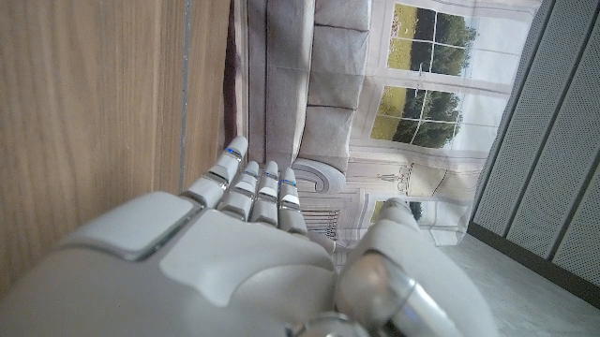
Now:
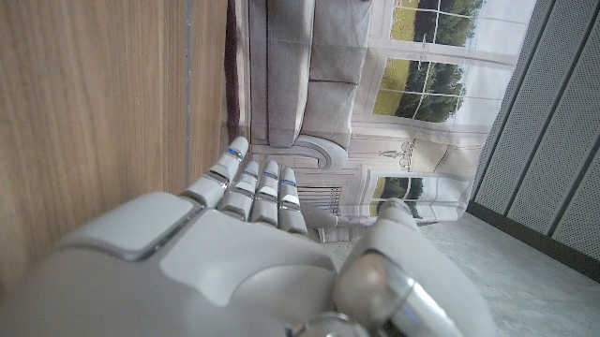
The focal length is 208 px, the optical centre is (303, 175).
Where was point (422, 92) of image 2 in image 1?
[419, 118]
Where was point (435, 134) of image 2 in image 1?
[433, 159]
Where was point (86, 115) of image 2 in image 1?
[67, 171]
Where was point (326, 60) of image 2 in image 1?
[324, 86]
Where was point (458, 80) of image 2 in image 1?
[455, 108]
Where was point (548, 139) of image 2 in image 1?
[545, 161]
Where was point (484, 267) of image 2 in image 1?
[485, 294]
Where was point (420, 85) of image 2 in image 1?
[417, 112]
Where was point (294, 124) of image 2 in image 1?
[292, 148]
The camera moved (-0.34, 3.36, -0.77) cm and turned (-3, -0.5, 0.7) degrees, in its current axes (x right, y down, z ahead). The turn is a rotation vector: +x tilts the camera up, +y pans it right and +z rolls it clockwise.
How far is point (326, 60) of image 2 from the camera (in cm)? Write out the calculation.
In image 1: (324, 86)
Lens distortion: small, but non-square pixels can throw off triangulation
Depth ≈ 58.3 cm
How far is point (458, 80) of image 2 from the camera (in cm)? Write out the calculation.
In image 1: (455, 108)
Lens distortion: small, but non-square pixels can throw off triangulation
Depth ≈ 61.0 cm
